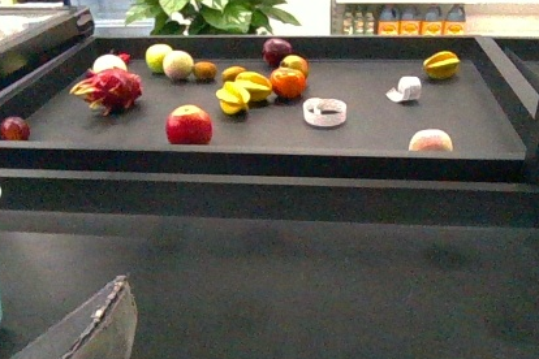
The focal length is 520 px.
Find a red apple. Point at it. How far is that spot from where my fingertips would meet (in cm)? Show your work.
Where the fingertips would meet: at (334, 289), depth ≈ 10.0 cm
Red apple: at (190, 121), depth ≈ 105.0 cm
Forward = object depth − fingertip depth = 105.0 − 10.0 = 95.0 cm
Right of the fingertips ≈ -21.6 cm
Down from the fingertips ≈ -12.6 cm
Total distance = √(forward² + right² + down²) = √(95.0² + (-21.6)² + (-12.6)²) = 98.2 cm
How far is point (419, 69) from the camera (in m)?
1.420
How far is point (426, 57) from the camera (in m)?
1.506
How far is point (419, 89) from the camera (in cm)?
124.5
